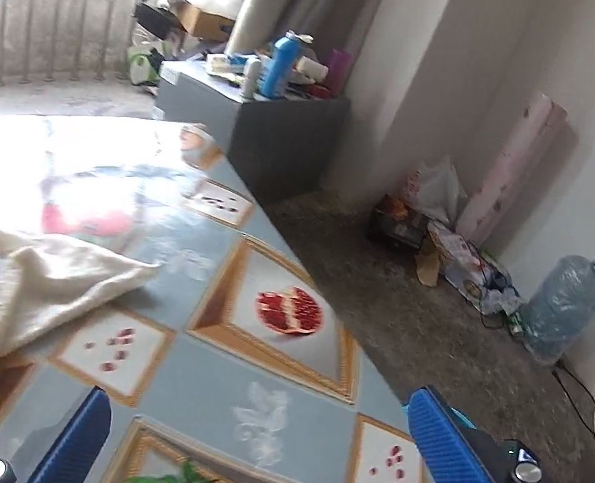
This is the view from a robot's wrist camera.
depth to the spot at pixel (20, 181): 32cm
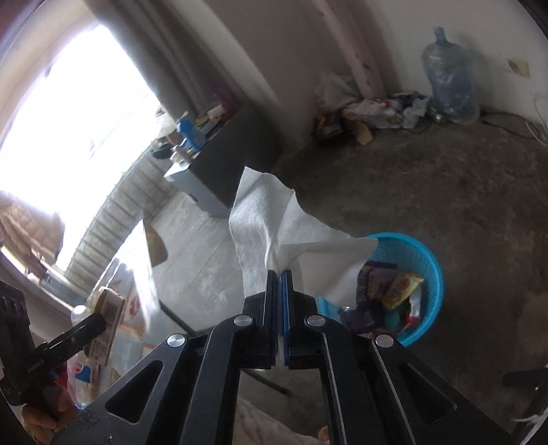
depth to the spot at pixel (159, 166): 207cm
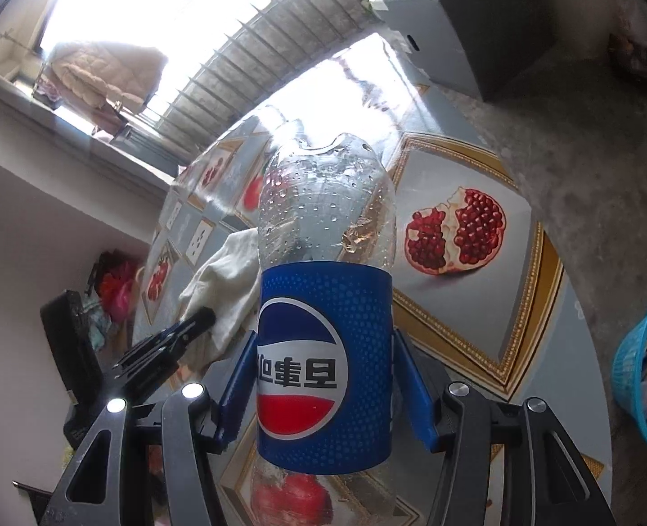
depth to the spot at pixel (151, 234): 117cm
